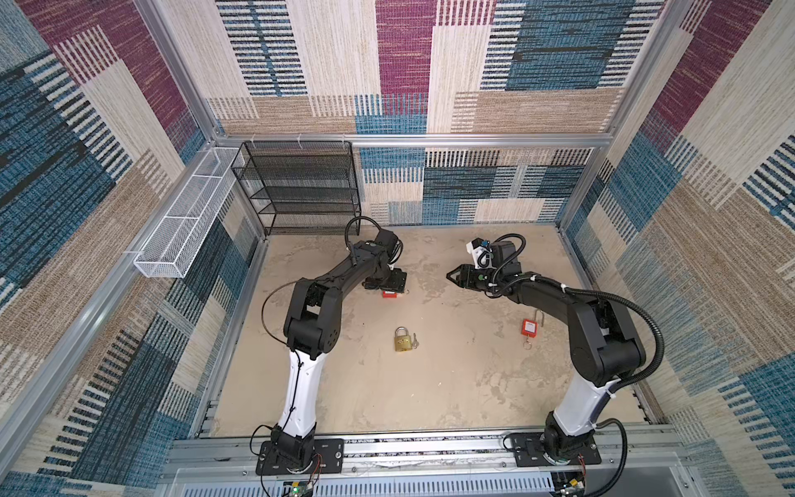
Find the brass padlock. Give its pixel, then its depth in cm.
(402, 343), 91.4 cm
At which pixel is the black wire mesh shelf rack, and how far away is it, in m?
(295, 187), 1.127 m
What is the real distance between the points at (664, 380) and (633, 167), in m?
0.58
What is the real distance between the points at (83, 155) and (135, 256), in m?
0.20
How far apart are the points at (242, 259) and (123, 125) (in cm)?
55.4
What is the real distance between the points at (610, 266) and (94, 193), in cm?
132.6
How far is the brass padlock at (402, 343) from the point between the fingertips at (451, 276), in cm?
24.9
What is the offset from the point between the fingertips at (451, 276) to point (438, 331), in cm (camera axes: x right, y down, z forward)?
-4.4, 16.4, -1.7
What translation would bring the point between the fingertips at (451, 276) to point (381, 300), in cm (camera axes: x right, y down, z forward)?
-22.1, 8.3, 6.7
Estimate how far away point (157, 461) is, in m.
0.71
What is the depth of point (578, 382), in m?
0.57
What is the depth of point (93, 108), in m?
0.59
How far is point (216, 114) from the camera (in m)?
0.91
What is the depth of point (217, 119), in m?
0.92
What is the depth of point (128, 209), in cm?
65.9
